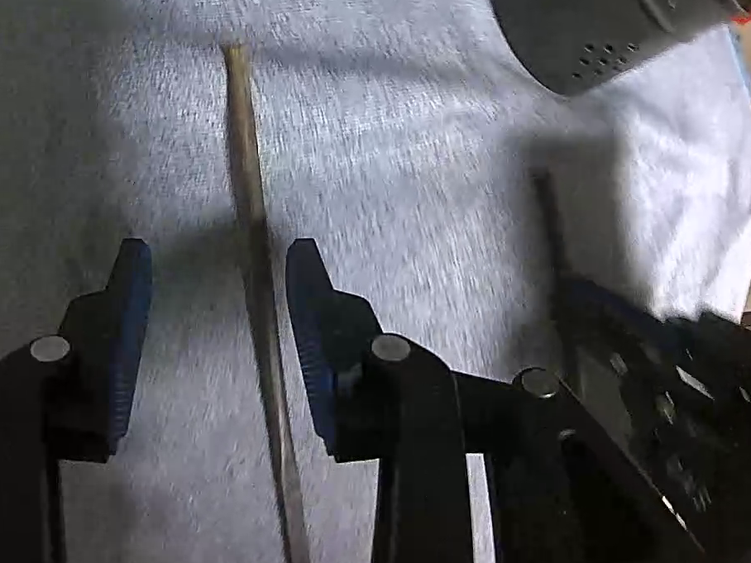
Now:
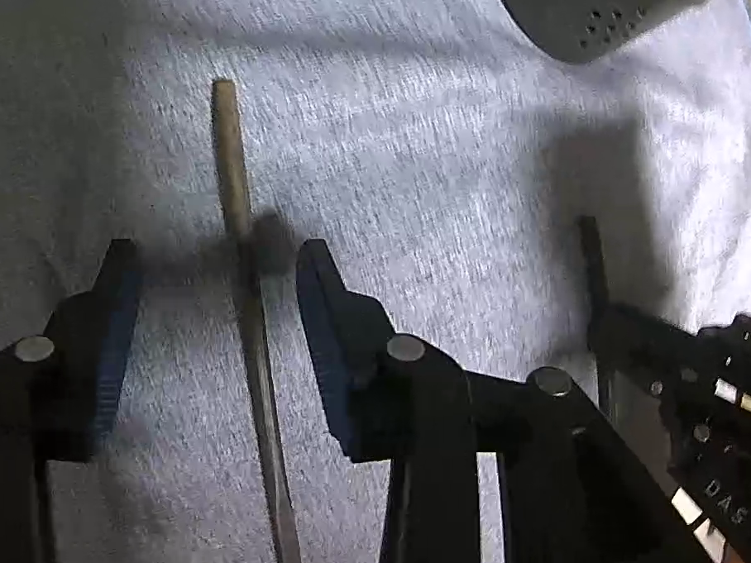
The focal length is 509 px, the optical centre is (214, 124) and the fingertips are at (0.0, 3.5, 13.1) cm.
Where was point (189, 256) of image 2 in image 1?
[202, 257]
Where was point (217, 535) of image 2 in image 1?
[219, 530]
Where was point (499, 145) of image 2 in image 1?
[495, 167]
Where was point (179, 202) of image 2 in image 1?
[196, 204]
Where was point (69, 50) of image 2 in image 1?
[95, 56]
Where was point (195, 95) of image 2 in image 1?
[218, 104]
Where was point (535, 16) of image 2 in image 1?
[532, 48]
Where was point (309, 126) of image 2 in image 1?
[322, 140]
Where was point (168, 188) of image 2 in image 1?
[185, 191]
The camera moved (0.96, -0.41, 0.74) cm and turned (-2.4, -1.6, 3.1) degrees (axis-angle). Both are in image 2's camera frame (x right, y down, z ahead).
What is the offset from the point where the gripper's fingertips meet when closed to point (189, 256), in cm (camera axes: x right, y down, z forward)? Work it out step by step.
Match in image 1: (202, 257)
Lens distortion: small
Corrected for the turn = (202, 257) rotated by (2.4, 1.6, -3.1) degrees = (223, 235)
Shift in x = 223 - 189 = 34 px
Pixels from centre = 223 - 214 = 9 px
Depth = (focal length · move right - pixels from centre · move ahead) / shift = (509 · 0.96 - 9 · 0.74) / 34 = (488.64 - 6.66) / 34 = 481.98 / 34 = 14.2 cm
Right of the camera = (x - centre x) · depth / focal length = (189 - 214) · 14.2 / 509 = -0.7 cm
Down from the camera = (y - centre y) · depth / focal length = (256 - 124) · 14.2 / 509 = 3.7 cm
Offset = (right, down, depth) - fingertips = (-0.7, 3.7, 14.2) - (0.0, 3.5, 13.1) = (-0.7, 0.2, 1.1) cm
Between the fingers? maybe
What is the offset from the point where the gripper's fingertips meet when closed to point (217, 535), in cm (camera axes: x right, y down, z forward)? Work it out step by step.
Match in image 1: (219, 530)
Lens distortion: too large to triangulate
Depth ≈ 11.3 cm
Right of the camera ≈ 0.1 cm
Down from the camera ≈ 12.1 cm
Offset = (right, down, depth) - fingertips = (0.1, 12.1, 11.3) - (0.0, 3.5, 13.1) = (0.1, 8.6, -1.8) cm
Between the fingers? no
